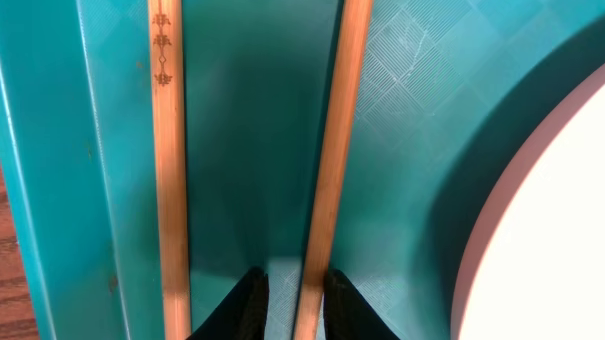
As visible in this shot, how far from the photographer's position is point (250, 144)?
90mm

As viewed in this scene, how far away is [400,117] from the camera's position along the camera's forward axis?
0.287 ft

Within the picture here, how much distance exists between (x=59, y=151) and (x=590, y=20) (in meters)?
0.14

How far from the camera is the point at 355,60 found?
0.262 ft

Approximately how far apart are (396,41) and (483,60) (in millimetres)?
23

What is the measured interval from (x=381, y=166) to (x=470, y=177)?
2.5cm

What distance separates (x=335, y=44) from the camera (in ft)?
0.27

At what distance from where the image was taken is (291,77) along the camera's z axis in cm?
8.5

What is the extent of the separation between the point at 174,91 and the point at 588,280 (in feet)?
0.41

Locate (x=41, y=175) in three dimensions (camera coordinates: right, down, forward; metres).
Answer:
(-0.066, 0.001, 0.080)

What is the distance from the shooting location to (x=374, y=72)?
0.09 meters

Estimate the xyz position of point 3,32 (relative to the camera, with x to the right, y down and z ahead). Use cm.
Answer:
(-6.6, -3.0, 7.0)

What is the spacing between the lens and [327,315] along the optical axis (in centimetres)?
9.2

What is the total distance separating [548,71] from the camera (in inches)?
3.29

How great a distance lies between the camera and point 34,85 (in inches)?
3.00

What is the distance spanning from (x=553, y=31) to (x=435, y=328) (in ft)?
0.29

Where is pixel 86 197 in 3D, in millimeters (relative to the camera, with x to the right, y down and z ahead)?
(-61, 8, 90)

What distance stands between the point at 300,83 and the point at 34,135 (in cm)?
6.7
